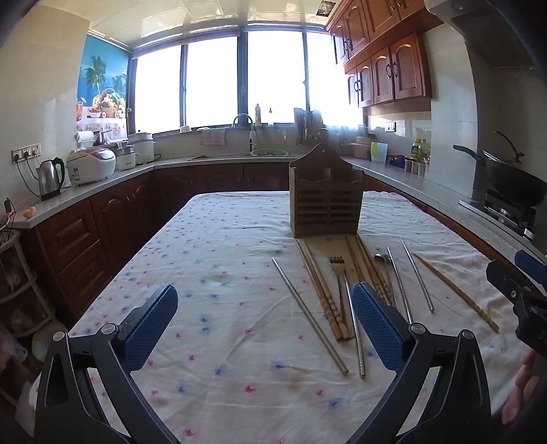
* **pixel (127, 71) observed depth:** 5.2 ft
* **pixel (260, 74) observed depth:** 5.9 ft
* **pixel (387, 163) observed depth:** 4.6 ft
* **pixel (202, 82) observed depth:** 6.0 ft
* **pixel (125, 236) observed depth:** 3.7 ft
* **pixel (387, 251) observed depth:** 1.2 ft
